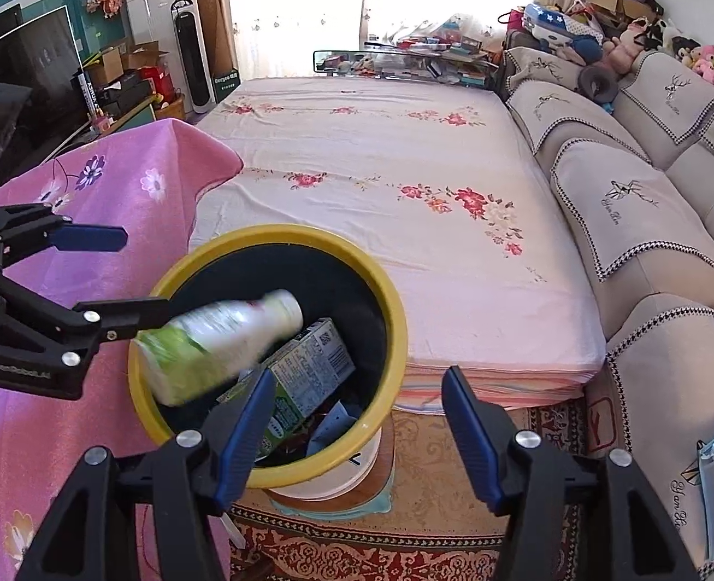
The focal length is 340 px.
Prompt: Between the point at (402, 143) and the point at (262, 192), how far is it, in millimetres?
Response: My estimate is 641 millimetres.

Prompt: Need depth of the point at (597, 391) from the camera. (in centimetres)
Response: It's roughly 72.3 centimetres from the lens.

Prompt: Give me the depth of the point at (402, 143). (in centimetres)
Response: Roughly 134.2 centimetres.

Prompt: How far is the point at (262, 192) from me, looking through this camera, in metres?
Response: The point at (262, 192) sits about 1.124 metres away.

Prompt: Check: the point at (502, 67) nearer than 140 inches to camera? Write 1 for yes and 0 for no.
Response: 1

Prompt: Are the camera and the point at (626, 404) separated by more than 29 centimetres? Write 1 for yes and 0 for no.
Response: 1

